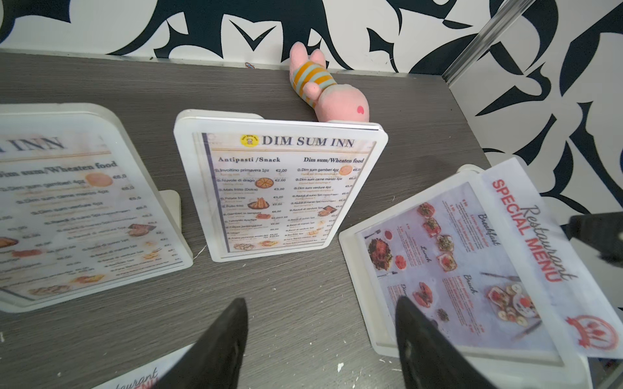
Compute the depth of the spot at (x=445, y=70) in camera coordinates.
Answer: The spot at (x=445, y=70) sits about 68.7 centimetres away.
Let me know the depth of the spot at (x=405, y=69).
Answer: Maybe 63.5 centimetres.
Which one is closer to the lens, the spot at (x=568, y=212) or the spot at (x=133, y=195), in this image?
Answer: The spot at (x=133, y=195), by the look of it.
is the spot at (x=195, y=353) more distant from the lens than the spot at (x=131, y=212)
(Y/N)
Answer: N
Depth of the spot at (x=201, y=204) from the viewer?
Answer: Somewhere near 20.5 centimetres.
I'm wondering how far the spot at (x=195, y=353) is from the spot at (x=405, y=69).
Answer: 73.9 centimetres
